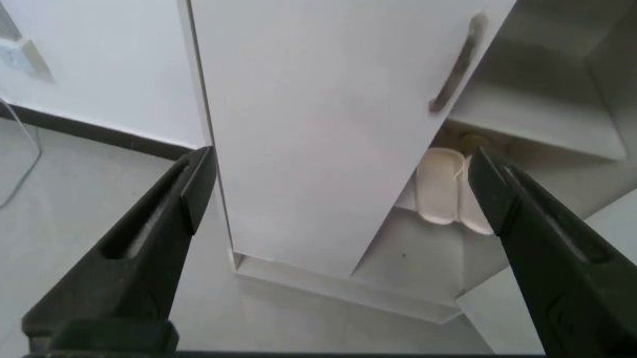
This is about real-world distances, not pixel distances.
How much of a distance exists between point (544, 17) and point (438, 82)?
1.181ft

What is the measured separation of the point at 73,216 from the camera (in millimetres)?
880

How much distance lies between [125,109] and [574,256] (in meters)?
1.00

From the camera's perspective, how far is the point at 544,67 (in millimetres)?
520

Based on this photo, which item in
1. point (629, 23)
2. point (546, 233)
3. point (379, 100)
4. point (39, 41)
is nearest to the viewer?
point (546, 233)

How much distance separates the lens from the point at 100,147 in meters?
1.00

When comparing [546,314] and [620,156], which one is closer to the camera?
[546,314]

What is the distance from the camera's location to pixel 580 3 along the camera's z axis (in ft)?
1.63

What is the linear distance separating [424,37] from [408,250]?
588mm

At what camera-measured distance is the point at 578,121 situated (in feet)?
1.48

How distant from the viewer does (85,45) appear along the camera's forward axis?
74.6 centimetres

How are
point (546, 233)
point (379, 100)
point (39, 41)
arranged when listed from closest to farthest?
point (546, 233) → point (379, 100) → point (39, 41)

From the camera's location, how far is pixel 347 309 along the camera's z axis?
0.85 meters

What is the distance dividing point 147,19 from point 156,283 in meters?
0.73

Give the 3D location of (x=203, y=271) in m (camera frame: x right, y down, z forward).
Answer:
(-0.287, 0.229, 0.850)

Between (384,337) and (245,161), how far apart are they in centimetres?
60.6

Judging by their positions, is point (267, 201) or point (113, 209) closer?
point (267, 201)

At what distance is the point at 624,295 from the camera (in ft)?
0.23

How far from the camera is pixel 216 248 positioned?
0.89 metres

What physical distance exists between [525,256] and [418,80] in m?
0.24

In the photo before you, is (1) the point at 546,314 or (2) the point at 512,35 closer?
(1) the point at 546,314

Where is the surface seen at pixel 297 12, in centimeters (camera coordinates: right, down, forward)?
(-1.8, -13.7, 27.9)

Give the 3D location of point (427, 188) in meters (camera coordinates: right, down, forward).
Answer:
(0.193, 0.017, 0.609)
